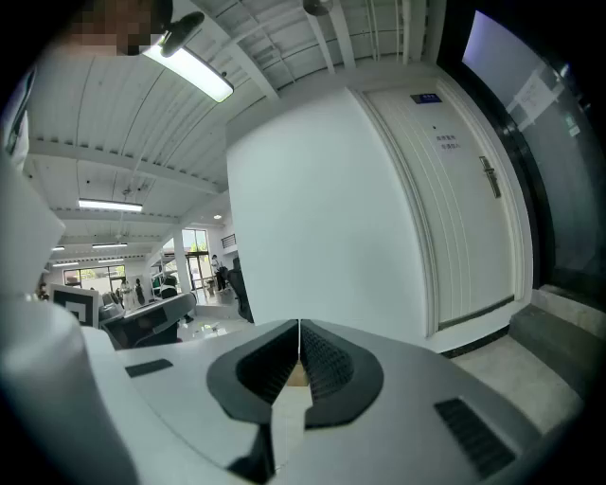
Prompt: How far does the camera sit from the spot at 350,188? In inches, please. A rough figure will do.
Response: Depth: 38 in.

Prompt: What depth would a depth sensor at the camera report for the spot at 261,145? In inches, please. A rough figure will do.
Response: The depth is 49 in.

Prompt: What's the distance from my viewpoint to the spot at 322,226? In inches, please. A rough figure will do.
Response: 41 in from the camera.

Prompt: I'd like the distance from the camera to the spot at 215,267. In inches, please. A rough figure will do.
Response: Roughly 189 in from the viewpoint.

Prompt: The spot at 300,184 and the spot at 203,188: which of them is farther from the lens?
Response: My answer is the spot at 203,188.

